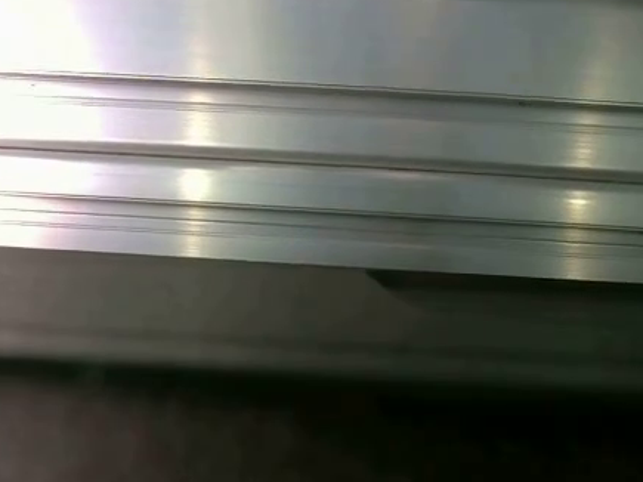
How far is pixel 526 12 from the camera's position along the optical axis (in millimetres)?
182

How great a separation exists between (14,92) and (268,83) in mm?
87

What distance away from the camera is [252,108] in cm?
19.6

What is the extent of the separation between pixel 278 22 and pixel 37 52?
0.079m

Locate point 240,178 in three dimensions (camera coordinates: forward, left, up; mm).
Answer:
(207, 28, 22)

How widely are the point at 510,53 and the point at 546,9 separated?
0.017 m

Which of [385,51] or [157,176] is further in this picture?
[157,176]

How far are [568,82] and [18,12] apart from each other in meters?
0.178

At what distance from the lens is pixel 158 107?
0.649 ft

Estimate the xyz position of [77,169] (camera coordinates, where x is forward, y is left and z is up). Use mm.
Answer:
(208, 85, 25)

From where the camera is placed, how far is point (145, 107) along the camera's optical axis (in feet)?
0.650

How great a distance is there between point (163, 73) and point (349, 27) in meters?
0.061

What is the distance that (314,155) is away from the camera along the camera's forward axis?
200mm

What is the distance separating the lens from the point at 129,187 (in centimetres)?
20.8

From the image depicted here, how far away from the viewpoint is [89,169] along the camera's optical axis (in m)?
0.207

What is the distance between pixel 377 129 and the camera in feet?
0.641

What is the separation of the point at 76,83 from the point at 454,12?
4.91 inches

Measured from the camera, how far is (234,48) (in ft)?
0.619

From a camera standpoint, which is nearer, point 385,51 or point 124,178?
point 385,51

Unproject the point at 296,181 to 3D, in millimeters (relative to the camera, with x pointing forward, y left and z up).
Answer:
(206, 9, 21)
